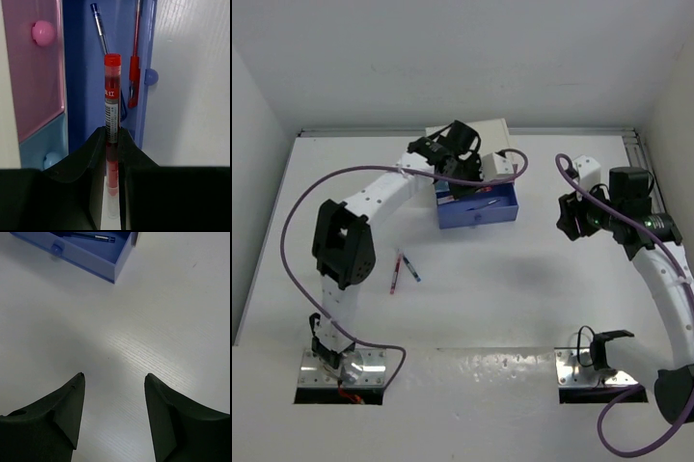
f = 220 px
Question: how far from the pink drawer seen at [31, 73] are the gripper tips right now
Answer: 73 mm.

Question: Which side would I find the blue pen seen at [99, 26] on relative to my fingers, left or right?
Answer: Left.

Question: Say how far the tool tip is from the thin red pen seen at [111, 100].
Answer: 32 mm.

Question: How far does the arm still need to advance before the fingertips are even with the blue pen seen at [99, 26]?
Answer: 158 mm.

